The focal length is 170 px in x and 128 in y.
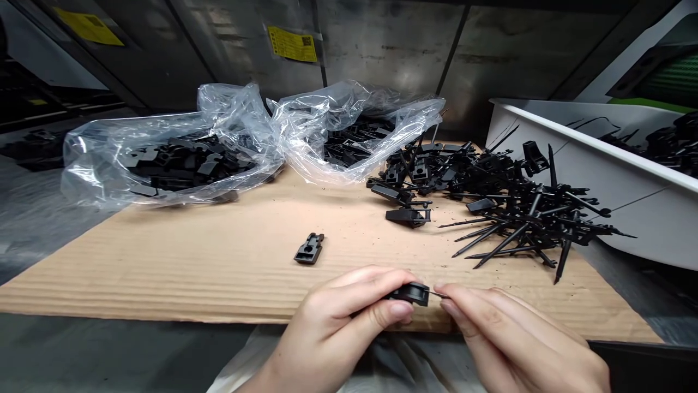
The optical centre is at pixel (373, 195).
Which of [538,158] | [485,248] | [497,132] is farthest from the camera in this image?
[497,132]

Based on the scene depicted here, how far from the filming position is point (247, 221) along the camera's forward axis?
0.692 ft

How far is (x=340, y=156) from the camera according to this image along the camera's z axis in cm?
32.5

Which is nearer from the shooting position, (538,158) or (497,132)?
(538,158)

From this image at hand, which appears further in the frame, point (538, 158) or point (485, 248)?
point (538, 158)

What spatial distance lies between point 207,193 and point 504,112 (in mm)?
539

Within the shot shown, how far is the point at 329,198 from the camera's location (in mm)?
250

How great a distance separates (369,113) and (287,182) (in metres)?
0.29

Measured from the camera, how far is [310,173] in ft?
0.72

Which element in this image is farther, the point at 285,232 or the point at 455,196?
the point at 455,196

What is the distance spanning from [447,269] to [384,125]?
37.3 centimetres

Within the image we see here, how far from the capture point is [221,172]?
23.6 centimetres

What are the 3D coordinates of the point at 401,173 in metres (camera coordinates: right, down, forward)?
(0.038, -0.040, 0.234)

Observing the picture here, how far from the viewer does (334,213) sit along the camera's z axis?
229 mm

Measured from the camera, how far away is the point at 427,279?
0.17 metres

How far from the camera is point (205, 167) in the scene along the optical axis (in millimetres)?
213

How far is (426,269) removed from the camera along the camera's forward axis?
0.580ft

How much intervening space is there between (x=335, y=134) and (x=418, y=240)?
32.1cm

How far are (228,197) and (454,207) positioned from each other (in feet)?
1.01

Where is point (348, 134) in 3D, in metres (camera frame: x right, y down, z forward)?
(-0.051, -0.166, 0.354)

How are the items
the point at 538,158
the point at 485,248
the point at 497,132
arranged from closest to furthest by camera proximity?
1. the point at 485,248
2. the point at 538,158
3. the point at 497,132

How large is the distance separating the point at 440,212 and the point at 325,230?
156 mm

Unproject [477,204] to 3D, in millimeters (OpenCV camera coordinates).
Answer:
(137, 15, 229)
